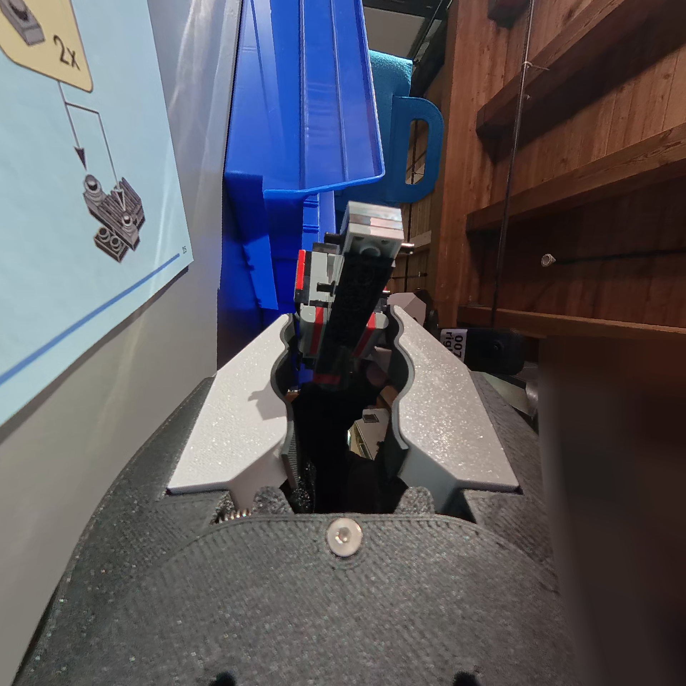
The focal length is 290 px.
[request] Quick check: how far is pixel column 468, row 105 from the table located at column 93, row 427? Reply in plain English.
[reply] Somewhere around 16.2 feet.
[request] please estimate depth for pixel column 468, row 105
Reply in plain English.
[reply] About 11.9 feet from the camera.
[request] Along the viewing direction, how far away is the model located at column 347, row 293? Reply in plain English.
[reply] 0.3 feet.
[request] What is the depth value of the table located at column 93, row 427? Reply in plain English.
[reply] The table located at column 93, row 427 sits about 0.2 feet away.
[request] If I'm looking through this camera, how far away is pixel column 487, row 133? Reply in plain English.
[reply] About 12.2 feet.
